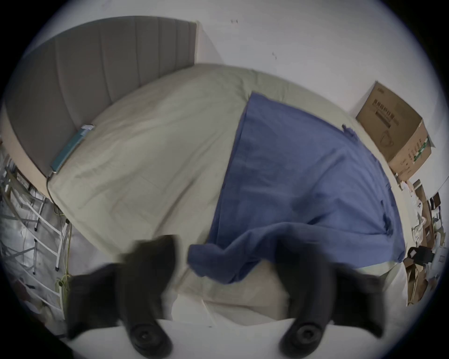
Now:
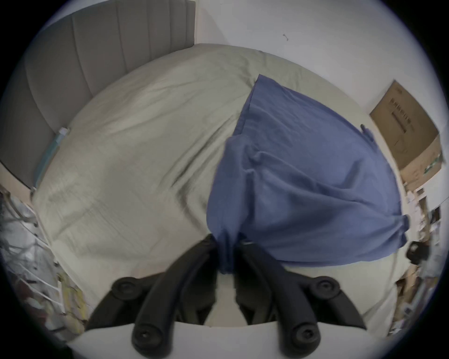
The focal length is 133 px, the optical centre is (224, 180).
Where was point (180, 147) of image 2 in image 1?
[200, 139]
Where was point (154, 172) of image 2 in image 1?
[183, 154]
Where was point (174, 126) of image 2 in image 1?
[193, 126]
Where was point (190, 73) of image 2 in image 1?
[197, 90]
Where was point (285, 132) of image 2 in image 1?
[273, 132]
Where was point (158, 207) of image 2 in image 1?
[187, 174]
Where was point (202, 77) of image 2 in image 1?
[208, 93]
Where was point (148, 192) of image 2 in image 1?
[179, 166]
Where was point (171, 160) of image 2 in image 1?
[194, 147]
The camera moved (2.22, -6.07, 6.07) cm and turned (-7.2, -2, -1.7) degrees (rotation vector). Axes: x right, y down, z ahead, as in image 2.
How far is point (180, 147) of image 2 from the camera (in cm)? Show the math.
Same point in image 1: (200, 139)
Lens distortion: small
With the camera's turn undone = (200, 139) rotated by (7.2, 2, 1.7) degrees = (205, 119)
Disparity in y = 119 − 147 = -28 px
Pixels from centre = 119 − 180 = -61 px
Depth = (focal length × move down − pixels from centre × move ahead) / disparity = (133 × (-6.07) − (-61) × 6.07) / (-28) = (-807.31 − (-370.27)) / (-28) = -437.04 / (-28) = 15.6 cm
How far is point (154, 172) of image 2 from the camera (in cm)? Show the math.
Same point in image 1: (183, 154)
Lens distortion: too large to triangulate
Estimated depth ≈ 14.1 cm
